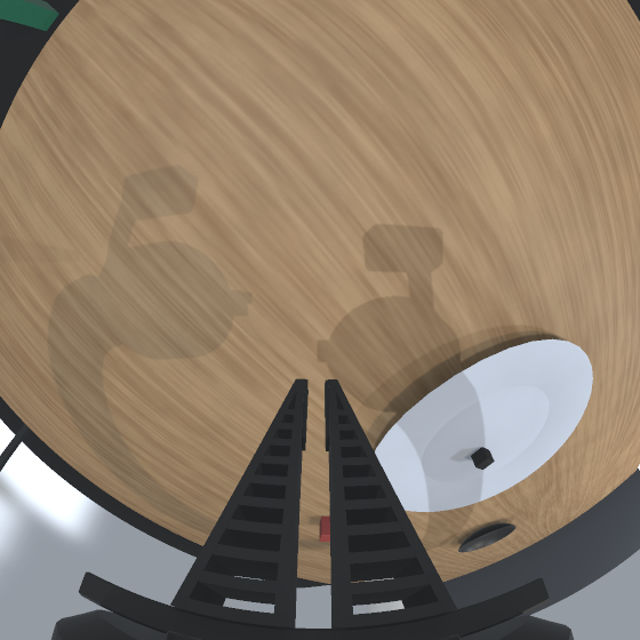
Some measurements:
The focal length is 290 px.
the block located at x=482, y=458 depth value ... 24 cm.
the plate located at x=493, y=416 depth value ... 23 cm.
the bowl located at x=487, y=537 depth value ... 42 cm.
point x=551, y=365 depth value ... 19 cm.
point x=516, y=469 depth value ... 27 cm.
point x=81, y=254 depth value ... 16 cm.
